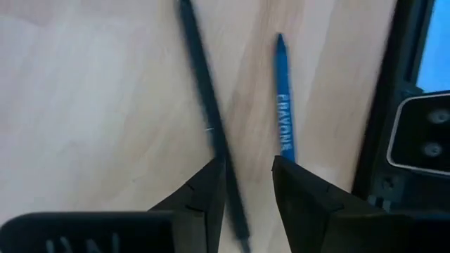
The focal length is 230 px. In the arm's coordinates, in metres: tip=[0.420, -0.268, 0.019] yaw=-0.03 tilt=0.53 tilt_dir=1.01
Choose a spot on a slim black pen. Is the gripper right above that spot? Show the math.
Slim black pen: at (211, 119)
Going straight down, the gripper lands at: (237, 166)
Gap right in the picture ~ -0.015 m
Gap up in the picture ~ 0.025 m
Picture right, in the arm's axes = (cos(yaw), sin(yaw)) = (cos(-0.03), sin(-0.03)) = (1.000, -0.030)
Picture up, in the arm's axes = (-sin(yaw), cos(yaw)) = (0.030, 1.000)
Move = gap right * picture right + gap up * picture up = -0.015 * (1.000, -0.030) + 0.025 * (0.030, 1.000) = (-0.014, 0.025) m
Target = tip + move = (0.420, -0.268) + (-0.014, 0.025) = (0.406, -0.243) m
Length of the move = sqrt((-0.014)**2 + 0.025**2) = 0.029 m
Lined up (within 0.02 m)? 0.029 >= 0.02, so no
